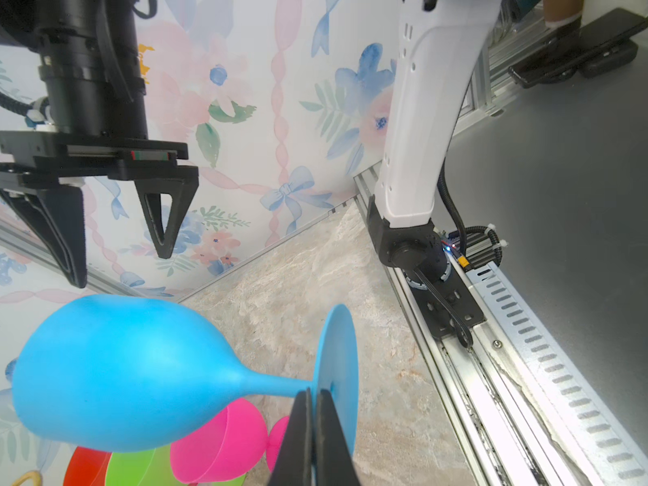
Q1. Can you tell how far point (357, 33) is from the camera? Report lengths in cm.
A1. 47.2

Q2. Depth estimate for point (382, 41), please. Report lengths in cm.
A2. 48.9

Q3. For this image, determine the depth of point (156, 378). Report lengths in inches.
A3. 4.0

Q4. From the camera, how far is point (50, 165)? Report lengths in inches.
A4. 6.0

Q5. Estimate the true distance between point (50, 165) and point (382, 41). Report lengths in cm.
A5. 51.4

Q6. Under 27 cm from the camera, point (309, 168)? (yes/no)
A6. no

